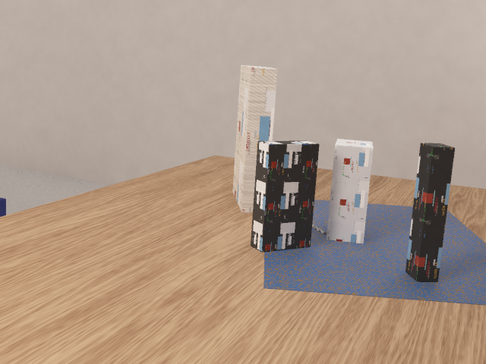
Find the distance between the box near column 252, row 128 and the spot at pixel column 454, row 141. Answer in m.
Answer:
About 3.21 m apart.
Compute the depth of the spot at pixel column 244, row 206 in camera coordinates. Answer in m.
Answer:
1.31 m, roughly.
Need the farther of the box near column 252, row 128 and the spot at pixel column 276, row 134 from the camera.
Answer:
That's the spot at pixel column 276, row 134.
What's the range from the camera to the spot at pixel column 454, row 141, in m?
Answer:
The camera is 4.19 m from the spot at pixel column 454, row 141.
